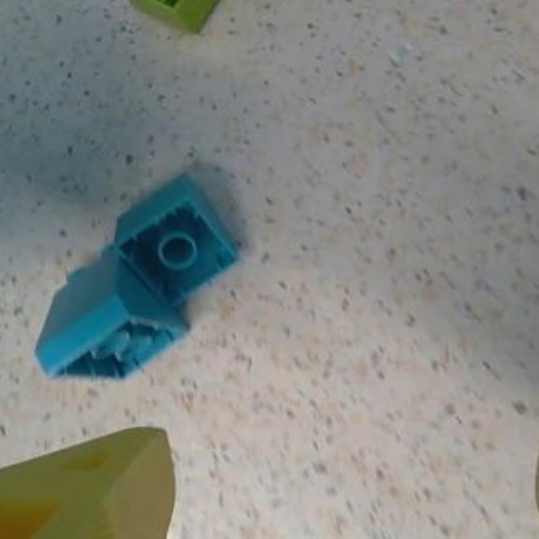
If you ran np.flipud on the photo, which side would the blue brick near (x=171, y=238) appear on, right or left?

Left.

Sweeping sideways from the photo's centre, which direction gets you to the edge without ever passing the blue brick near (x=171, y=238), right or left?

Right.

